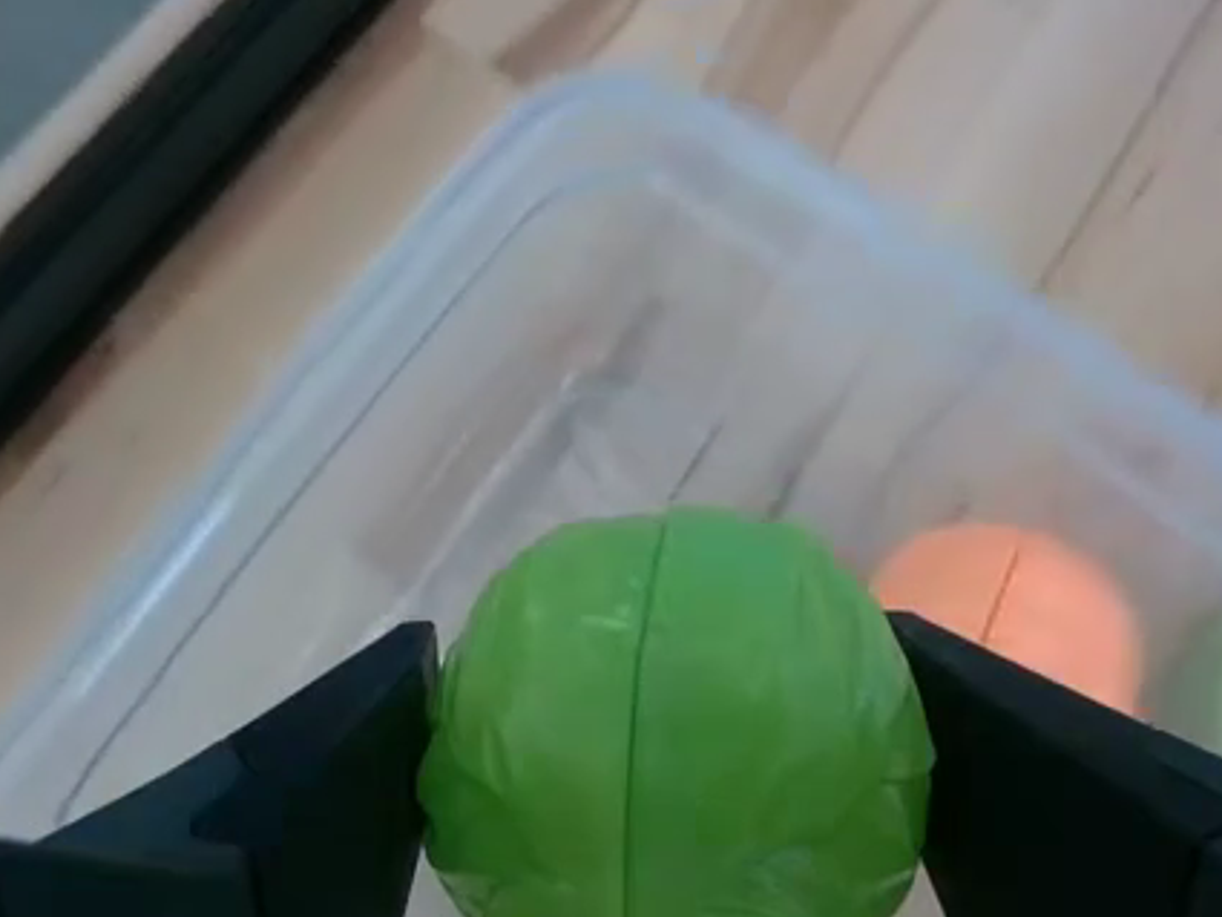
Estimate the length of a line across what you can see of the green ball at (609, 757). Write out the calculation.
Physical size ≈ 4.6 cm
Edges: (424, 757), (933, 757)
Apparent size = 933 - 424 = 509 px
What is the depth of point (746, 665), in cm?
7.7
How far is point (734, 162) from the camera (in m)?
0.15
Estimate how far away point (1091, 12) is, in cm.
24.8
